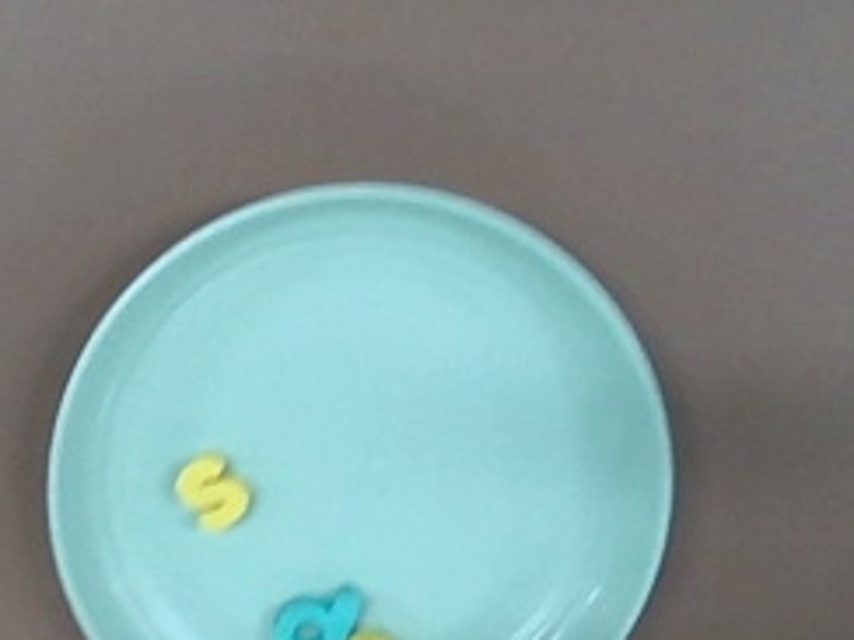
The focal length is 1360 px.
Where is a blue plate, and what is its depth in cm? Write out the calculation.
Position in the image: (428, 396)
Edge pixels: (50, 486), (673, 486)
Size in the image = 673 - 50 = 623 px
Physical size ≈ 19.8 cm
Distance = focal length * physical size / size in the image = 1360 * 19.8 / 623 = 43.2 cm
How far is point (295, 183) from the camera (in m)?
0.426
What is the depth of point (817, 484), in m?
0.455
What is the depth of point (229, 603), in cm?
46.2
